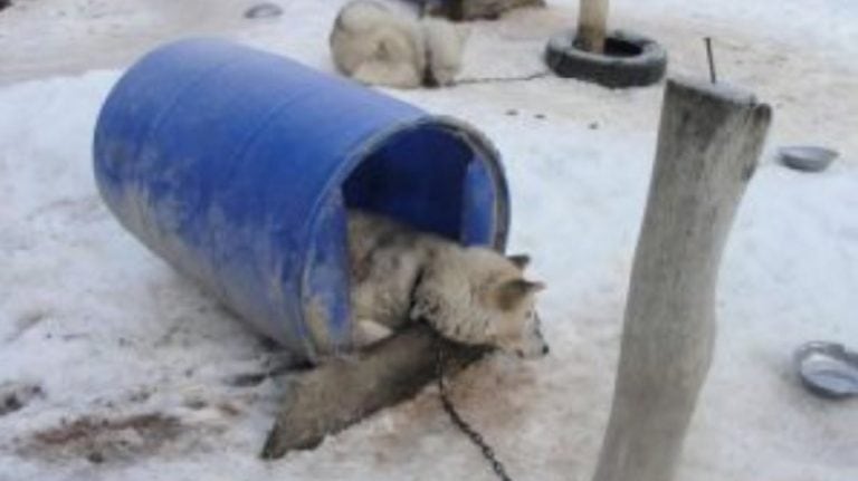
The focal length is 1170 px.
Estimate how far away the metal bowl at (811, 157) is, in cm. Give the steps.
Endpoints: (777, 156), (837, 156)
Actual size ≈ 35.6 cm
Size in the image = 837 - 777 = 60 px
Distance = focal length × actual size / size in the image = 1170 × 35.6 / 60 = 694.2 cm
